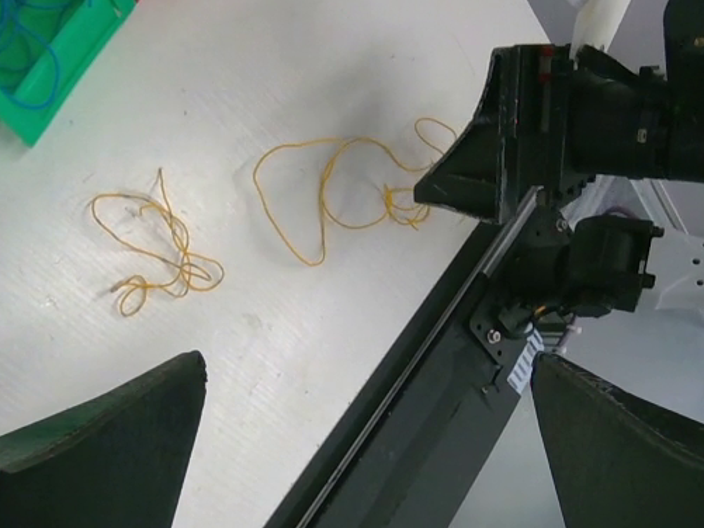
camera-to-point (478,204) distance (centimeters):
36.1
depth to point (281,65) (centimeters):
46.5
straight-line distance point (281,65) to point (332,173) (centimeters):
9.6
measured distance point (478,204) to point (548,80) (centimeters):
8.5
